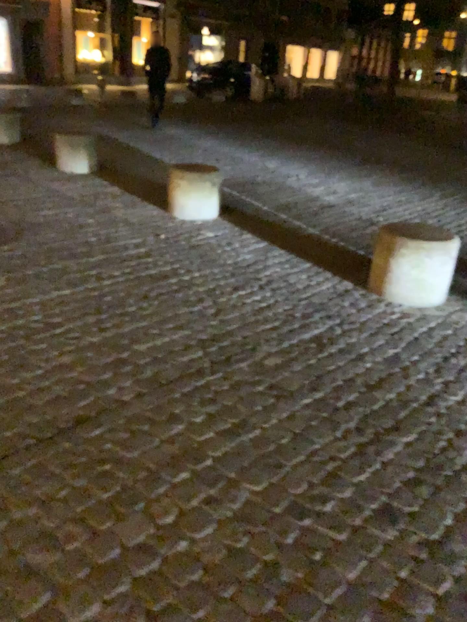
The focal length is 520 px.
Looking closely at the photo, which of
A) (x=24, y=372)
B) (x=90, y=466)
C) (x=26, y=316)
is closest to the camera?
(x=90, y=466)

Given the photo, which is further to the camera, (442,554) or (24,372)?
(24,372)

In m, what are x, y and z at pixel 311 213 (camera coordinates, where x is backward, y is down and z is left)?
(-4.99, -0.86, -0.75)

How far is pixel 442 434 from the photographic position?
2.14 m

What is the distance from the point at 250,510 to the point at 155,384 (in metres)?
0.80

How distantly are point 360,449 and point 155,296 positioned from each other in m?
1.64

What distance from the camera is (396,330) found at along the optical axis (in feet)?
9.95

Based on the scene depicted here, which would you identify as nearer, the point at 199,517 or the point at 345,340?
the point at 199,517

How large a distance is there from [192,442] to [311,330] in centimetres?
118

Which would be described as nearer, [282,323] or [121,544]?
[121,544]

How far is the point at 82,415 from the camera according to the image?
2074mm

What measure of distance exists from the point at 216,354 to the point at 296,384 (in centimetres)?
44

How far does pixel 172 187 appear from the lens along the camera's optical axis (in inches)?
190

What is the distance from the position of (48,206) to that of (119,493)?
12.3 ft

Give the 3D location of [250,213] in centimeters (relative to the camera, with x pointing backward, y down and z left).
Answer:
(-493, -85, -17)

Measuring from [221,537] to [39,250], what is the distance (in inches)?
110

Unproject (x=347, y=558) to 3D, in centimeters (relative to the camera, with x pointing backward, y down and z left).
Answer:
(-154, 75, -34)

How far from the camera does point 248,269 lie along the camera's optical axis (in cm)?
377

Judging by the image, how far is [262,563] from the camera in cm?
151

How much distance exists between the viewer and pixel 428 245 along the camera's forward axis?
3275 millimetres

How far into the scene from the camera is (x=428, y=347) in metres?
2.88

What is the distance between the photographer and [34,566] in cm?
147

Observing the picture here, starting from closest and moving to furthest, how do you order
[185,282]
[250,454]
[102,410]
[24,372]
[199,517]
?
[199,517], [250,454], [102,410], [24,372], [185,282]
